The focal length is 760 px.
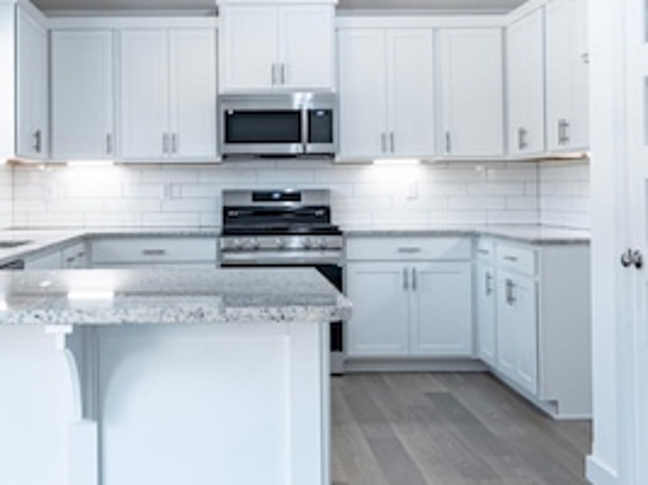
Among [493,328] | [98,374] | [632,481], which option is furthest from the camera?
[493,328]

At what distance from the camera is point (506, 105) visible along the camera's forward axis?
5209 mm

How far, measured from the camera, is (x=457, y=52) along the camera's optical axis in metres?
5.18

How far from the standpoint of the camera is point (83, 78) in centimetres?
488

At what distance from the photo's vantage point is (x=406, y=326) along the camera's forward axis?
5.00m

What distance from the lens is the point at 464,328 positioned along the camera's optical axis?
5.03 m

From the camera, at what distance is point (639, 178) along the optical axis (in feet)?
9.17

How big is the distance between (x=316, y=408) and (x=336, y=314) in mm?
326

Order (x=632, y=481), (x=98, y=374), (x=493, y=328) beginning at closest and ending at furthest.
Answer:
1. (x=98, y=374)
2. (x=632, y=481)
3. (x=493, y=328)

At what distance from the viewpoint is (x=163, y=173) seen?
529 cm

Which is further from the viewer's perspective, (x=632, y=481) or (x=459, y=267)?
(x=459, y=267)

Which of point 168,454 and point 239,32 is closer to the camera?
point 168,454

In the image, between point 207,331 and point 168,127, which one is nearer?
point 207,331

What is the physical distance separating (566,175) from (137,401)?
3875mm

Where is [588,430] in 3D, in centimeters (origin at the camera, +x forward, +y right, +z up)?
(402, 128, -91)

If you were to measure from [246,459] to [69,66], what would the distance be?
12.2 feet

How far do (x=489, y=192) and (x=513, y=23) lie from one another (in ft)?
3.95

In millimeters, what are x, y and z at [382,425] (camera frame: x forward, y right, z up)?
(3965, 274, -902)

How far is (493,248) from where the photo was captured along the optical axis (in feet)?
15.6

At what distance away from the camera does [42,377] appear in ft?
6.13

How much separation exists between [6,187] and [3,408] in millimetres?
3423

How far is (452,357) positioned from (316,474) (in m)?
3.28

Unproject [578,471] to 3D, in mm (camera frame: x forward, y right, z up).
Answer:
(3436, 1045, -944)
